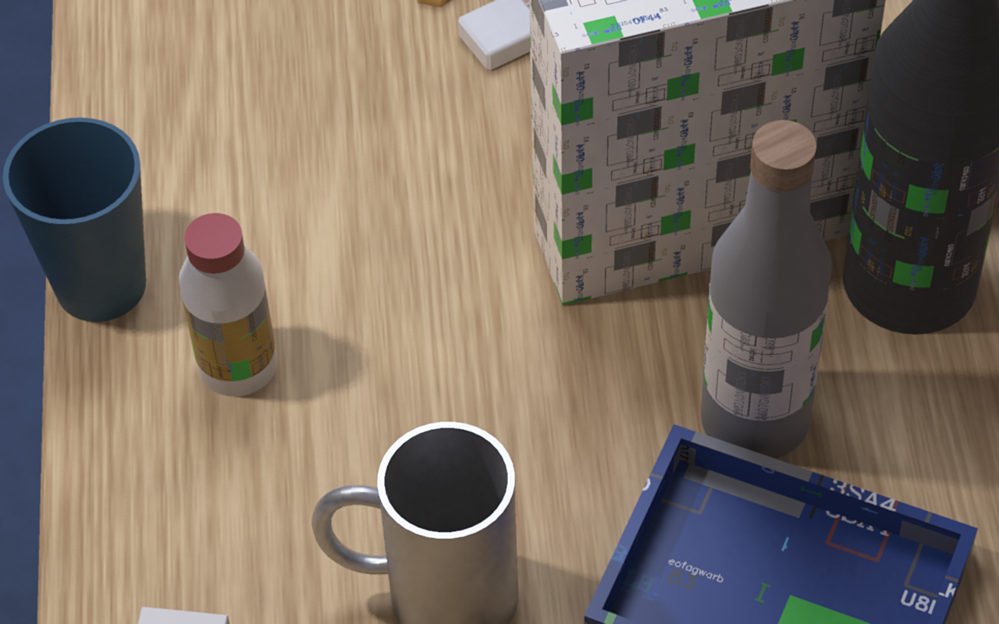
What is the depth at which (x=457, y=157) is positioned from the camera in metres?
1.490

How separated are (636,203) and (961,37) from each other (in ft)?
0.708

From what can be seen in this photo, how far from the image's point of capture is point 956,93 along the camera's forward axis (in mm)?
1249

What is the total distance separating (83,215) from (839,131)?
426mm

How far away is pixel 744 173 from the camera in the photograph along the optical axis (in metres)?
1.373

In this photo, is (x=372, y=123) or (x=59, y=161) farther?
(x=372, y=123)

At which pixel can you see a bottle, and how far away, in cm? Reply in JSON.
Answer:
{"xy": [226, 308], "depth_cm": 132.8}

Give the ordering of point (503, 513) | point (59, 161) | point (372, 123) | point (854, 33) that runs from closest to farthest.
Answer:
point (503, 513) → point (854, 33) → point (59, 161) → point (372, 123)

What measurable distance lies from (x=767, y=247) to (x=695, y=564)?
190 mm

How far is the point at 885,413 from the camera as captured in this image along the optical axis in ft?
4.517

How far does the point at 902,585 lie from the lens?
4.299 feet

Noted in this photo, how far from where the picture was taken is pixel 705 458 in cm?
134.7

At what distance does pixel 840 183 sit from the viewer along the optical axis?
1406 millimetres

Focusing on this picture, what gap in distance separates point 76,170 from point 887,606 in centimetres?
50.2

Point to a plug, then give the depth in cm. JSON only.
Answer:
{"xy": [497, 31], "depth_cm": 152.5}

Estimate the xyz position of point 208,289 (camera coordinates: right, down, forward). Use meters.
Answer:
(-0.152, -0.012, 1.321)

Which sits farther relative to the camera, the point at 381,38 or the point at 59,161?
the point at 381,38

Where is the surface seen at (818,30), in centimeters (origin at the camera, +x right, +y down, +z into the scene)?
(16.3, -14.4, 129.3)

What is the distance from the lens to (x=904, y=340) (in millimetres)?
1405
